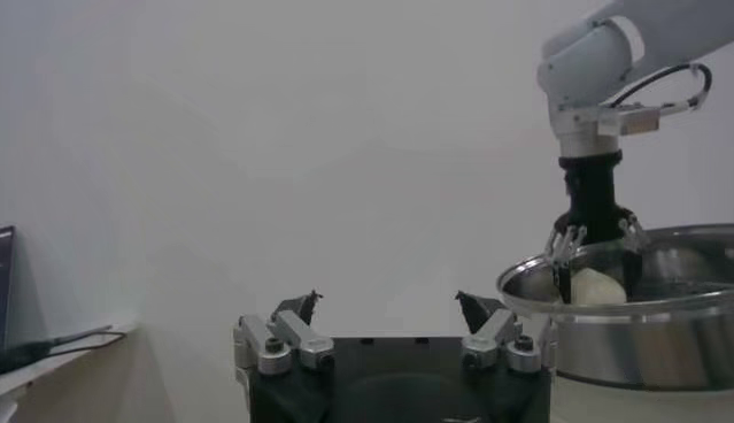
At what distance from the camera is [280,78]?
2.266 feet

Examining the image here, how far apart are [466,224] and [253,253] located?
407 millimetres

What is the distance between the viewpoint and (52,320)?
2.514 ft

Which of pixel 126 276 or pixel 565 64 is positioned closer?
pixel 565 64

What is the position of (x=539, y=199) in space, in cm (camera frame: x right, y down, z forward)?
(32.1, -2.2, 70.0)

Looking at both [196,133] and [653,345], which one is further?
[196,133]

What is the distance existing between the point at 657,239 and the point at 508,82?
13.82 inches

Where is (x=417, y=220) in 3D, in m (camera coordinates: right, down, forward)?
(0.094, 0.016, 0.701)

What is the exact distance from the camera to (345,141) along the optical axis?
0.694 meters

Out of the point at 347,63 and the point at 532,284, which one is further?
the point at 347,63

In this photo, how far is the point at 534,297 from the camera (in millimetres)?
497

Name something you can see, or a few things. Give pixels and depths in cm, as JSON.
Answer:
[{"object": "steamer", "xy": [642, 335], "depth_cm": 29.4}]

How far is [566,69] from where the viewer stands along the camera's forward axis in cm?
39.8

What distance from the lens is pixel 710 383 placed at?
0.278 meters

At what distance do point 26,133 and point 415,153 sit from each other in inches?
29.78

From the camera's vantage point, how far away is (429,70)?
67.5 centimetres

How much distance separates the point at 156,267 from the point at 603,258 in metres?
0.765

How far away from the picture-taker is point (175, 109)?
71.0 centimetres
